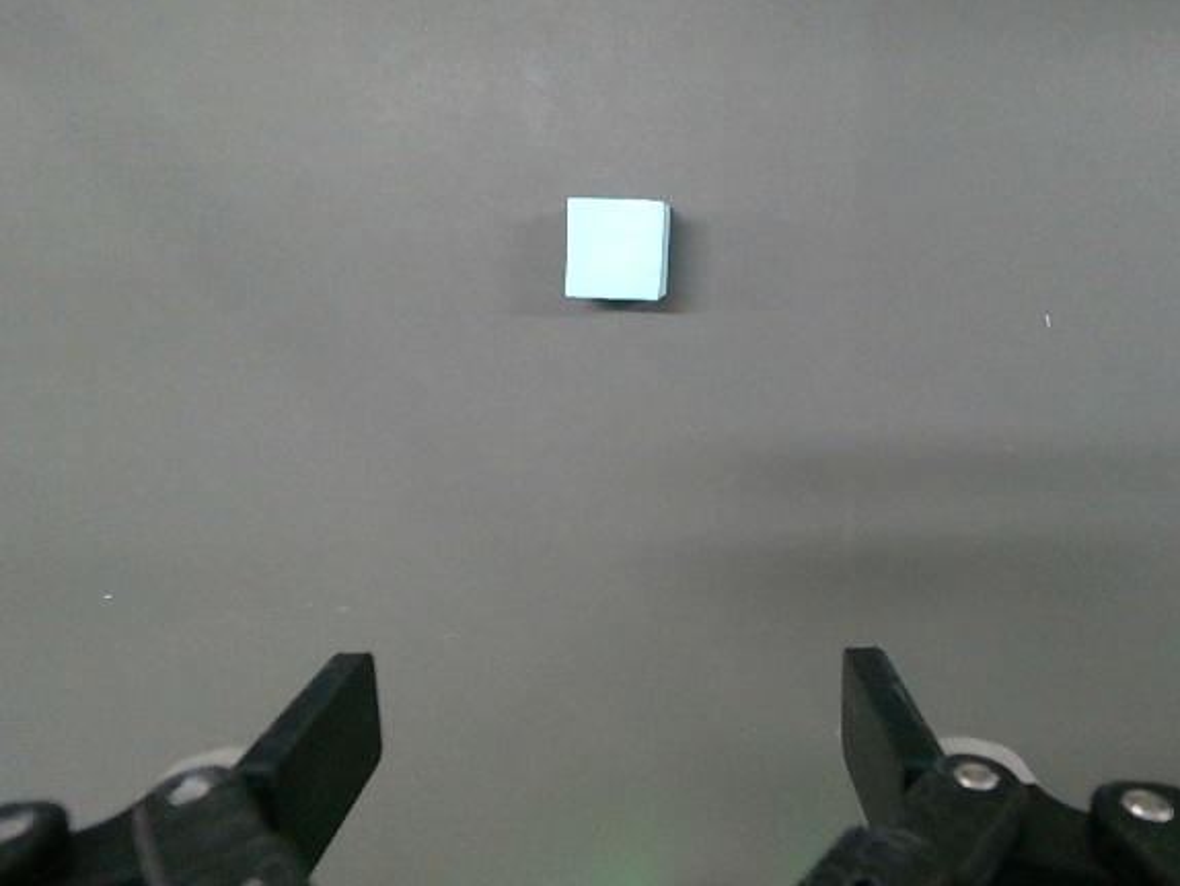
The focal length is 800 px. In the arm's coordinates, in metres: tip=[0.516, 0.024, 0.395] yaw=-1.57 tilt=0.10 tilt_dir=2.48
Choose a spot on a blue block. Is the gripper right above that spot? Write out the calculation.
Blue block: at (613, 237)
Spot straight below the gripper: (685, 394)
Gap right in the picture: about -0.039 m
Gap up in the picture: about 0.107 m
Picture right, in the arm's axes = (cos(yaw), sin(yaw)) = (cos(-1.57), sin(-1.57)) = (0.001, -1.000)
Picture up, in the arm's axes = (-sin(yaw), cos(yaw)) = (1.000, 0.001)
Move = gap right * picture right + gap up * picture up = -0.039 * (0.001, -1.000) + 0.107 * (1.000, 0.001) = (0.107, 0.039) m
Target = tip + move = (0.516, 0.024) + (0.107, 0.039) = (0.623, 0.063) m
Length of the move = sqrt(0.107^2 + 0.039^2) = 0.114 m
Lined up (within 0.02 m)? 0.114 >= 0.02, so no
